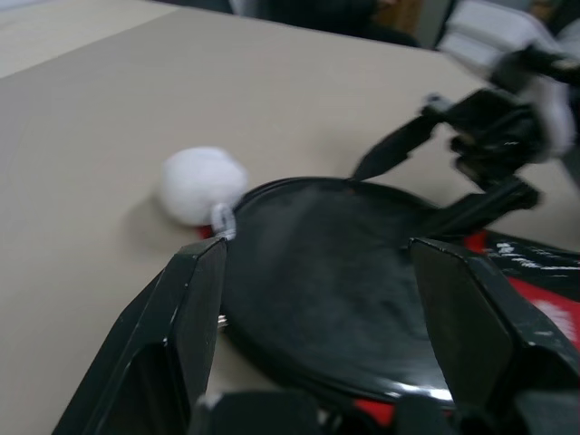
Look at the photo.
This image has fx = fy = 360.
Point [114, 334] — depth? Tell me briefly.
It's 6.2 cm away.
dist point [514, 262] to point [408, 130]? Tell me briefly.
Estimated: 11.3 cm.
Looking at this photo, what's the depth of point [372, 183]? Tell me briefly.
Close to 27.5 cm.
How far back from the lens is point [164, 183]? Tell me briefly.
Its depth is about 22.9 cm.
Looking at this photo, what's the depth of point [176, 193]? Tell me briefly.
22.3 cm from the camera.
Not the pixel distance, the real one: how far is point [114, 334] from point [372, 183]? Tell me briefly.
Straight line: 23.8 cm.
